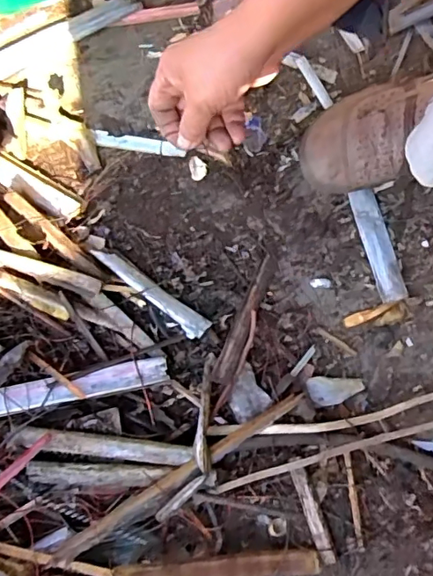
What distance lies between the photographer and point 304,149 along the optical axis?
480mm

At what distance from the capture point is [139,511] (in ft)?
1.371

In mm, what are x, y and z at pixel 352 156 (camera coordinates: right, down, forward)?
(121, -118, 460)

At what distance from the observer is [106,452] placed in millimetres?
435

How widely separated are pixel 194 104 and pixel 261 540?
1.160 ft

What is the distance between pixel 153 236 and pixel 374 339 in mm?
228

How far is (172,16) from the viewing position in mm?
541

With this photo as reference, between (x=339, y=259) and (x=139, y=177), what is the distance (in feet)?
0.690

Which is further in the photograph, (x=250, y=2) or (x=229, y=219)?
(x=229, y=219)

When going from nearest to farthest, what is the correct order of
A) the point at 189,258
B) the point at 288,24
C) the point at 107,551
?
the point at 288,24 → the point at 107,551 → the point at 189,258

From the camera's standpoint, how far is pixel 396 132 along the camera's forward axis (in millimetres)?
450

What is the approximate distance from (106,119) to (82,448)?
31.9 cm

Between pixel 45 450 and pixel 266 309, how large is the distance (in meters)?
0.223

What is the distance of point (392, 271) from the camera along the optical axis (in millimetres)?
481

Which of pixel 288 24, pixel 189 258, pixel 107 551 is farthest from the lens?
pixel 189 258

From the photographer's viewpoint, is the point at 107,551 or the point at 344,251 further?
the point at 344,251

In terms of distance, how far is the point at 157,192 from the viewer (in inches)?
20.10

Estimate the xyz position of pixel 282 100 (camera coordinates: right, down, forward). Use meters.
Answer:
(0.068, -0.191, 0.523)

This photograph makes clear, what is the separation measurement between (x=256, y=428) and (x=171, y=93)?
28.1cm

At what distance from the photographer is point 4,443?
0.440 meters

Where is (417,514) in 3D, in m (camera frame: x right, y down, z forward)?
(0.169, 0.190, 0.454)

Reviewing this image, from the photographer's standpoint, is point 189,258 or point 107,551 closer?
point 107,551

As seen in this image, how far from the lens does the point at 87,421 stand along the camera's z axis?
44.7 cm
